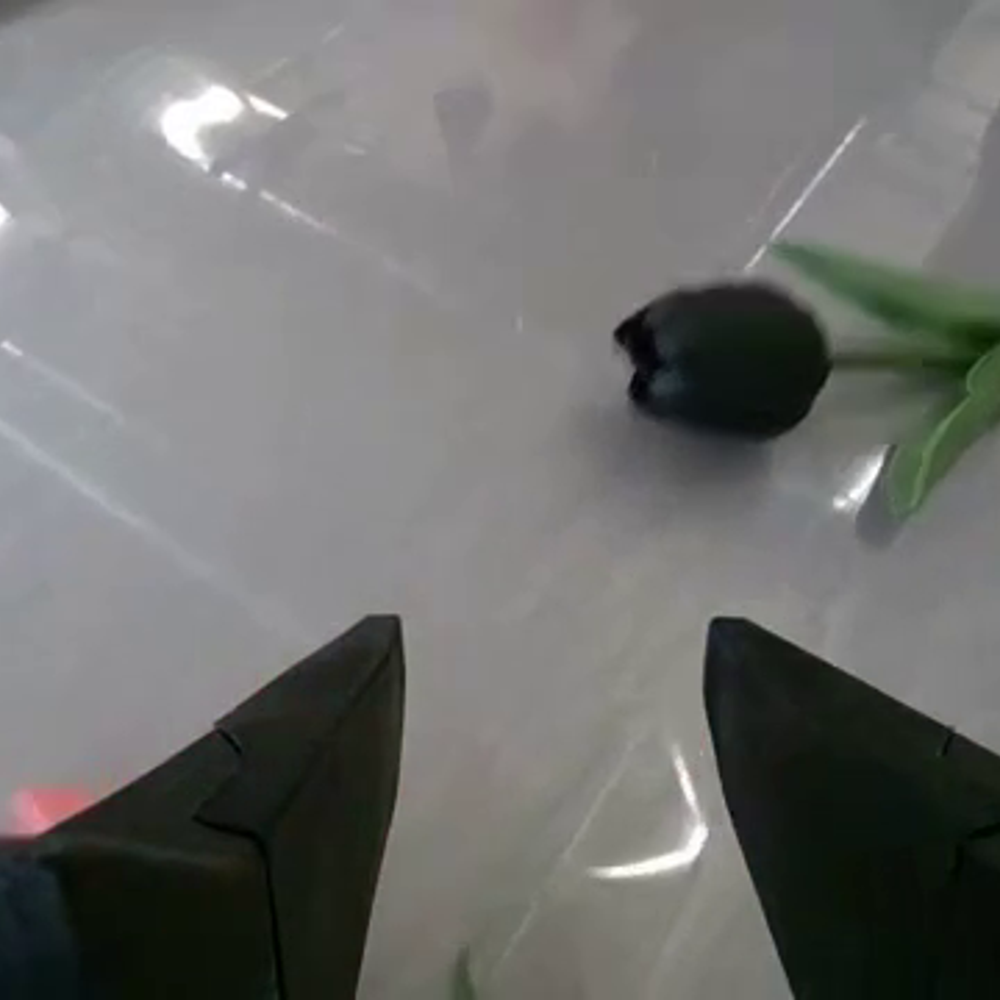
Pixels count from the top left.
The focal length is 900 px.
Q: Give your best guess for how wide the dark tulip is.
A: 0.044 metres
Q: closest to cam between the leaf at 937,309 and the dark tulip?
A: the dark tulip
